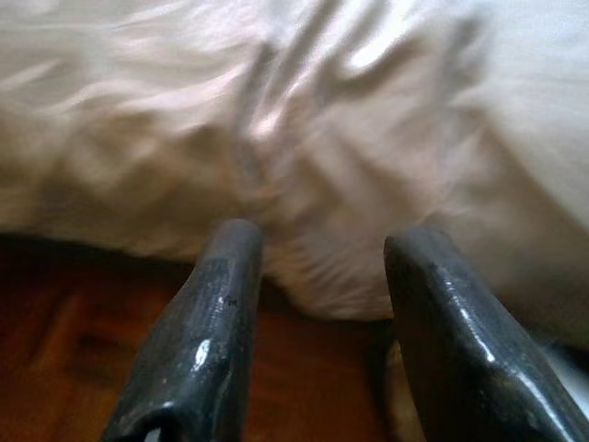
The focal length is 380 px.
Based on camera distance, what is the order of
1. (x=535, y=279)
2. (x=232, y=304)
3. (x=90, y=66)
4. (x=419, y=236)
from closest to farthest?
(x=232, y=304), (x=419, y=236), (x=535, y=279), (x=90, y=66)

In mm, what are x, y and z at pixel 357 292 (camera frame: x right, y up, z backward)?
(44, -51, -261)

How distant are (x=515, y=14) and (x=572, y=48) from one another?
4.5 cm

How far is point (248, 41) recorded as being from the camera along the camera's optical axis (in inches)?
10.00

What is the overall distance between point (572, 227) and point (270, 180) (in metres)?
0.176

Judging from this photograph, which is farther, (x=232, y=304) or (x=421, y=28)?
(x=421, y=28)

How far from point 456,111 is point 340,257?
0.115 m

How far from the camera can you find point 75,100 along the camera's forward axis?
253 millimetres

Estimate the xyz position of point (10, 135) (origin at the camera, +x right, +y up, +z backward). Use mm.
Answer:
(-195, 58, -253)

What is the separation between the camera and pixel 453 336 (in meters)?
0.061

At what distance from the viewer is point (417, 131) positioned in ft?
0.736

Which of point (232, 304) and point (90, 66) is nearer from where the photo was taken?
point (232, 304)

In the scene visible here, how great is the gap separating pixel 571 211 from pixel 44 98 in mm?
344

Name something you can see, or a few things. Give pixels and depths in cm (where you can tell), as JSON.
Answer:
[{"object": "hanging sheet", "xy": [304, 138], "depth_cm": 22.5}, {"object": "wooden floor", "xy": [55, 322]}]

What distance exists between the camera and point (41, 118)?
0.830ft

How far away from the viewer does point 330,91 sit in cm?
23.2

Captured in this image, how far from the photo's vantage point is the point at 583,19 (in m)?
0.254

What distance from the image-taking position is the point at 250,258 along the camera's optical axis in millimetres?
79
